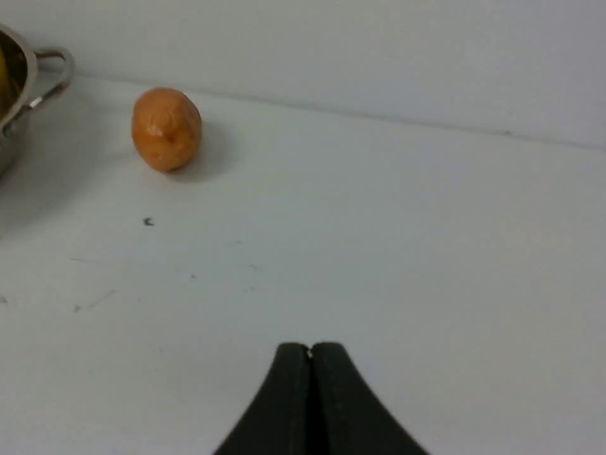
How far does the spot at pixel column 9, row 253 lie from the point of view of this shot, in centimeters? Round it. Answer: About 45 centimeters
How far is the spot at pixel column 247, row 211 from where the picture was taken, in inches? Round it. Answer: About 20 inches
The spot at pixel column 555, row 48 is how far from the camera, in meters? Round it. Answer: About 0.54 meters
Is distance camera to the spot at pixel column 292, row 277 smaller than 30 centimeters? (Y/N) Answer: N
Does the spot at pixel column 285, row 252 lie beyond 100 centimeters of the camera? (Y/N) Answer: N
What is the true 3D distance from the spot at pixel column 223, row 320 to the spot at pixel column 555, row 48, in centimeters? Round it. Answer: About 40 centimeters
